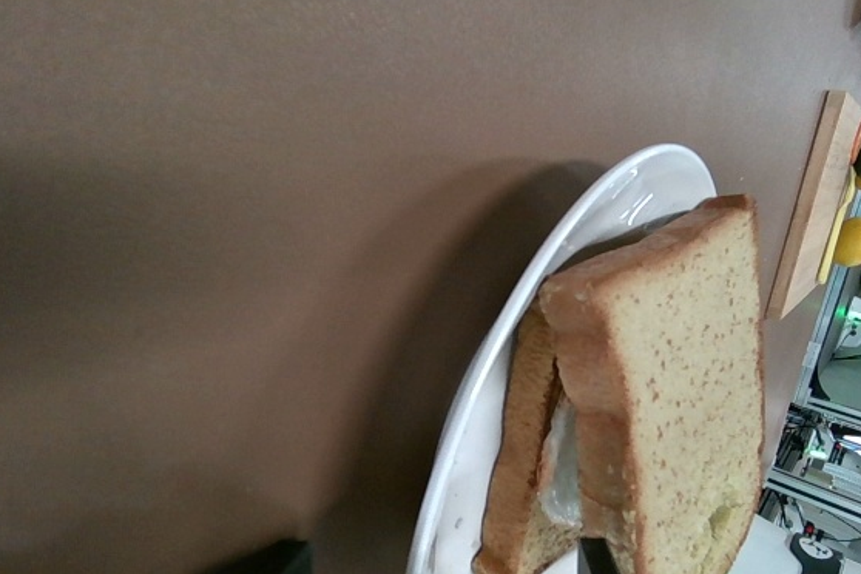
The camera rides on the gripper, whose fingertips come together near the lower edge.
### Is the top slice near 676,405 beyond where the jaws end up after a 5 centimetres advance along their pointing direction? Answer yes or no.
no

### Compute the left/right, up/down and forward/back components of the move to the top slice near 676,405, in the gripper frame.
7.2 centimetres right, 3.8 centimetres up and 2.6 centimetres forward

